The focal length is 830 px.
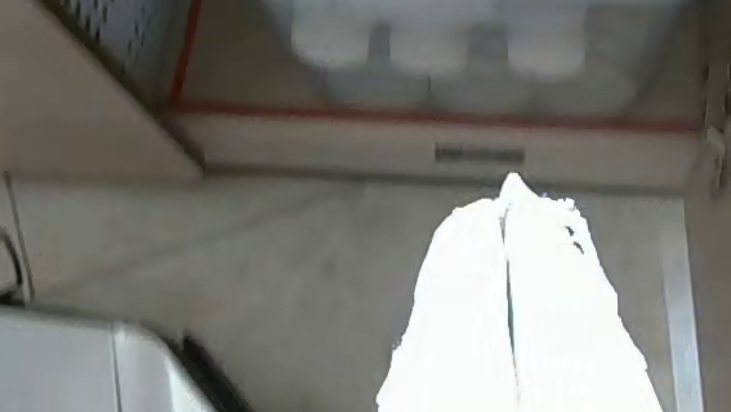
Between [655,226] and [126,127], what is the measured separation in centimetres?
43.4

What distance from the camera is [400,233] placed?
734 millimetres

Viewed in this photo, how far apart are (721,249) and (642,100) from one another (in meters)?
0.14

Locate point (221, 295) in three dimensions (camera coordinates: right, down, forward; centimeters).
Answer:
(-12.5, 8.0, 74.4)

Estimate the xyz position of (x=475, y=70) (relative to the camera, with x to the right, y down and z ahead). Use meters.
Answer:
(0.080, -0.096, 0.599)

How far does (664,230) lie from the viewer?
69.5 cm

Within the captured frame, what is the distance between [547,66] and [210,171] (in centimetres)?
34.5

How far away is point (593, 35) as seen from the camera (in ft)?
1.70

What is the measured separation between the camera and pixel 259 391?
28.11 inches

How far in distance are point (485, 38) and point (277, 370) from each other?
336mm

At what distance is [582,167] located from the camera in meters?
0.64

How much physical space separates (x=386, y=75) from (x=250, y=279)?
0.23 meters

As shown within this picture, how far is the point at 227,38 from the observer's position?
2.389ft

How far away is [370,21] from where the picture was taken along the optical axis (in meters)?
0.56

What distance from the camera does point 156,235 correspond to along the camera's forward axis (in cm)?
77.0

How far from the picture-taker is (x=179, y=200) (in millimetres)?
776

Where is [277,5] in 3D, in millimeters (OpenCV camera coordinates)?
(-55, -128, 555)
